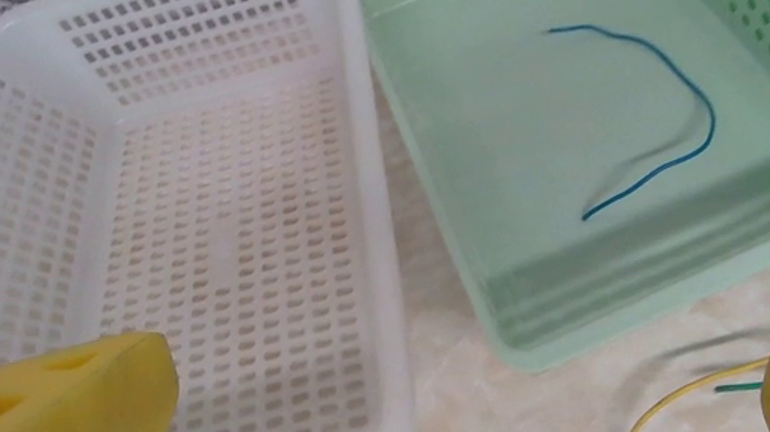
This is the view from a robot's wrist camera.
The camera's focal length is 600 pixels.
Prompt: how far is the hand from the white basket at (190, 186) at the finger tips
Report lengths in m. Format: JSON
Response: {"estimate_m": 0.385}

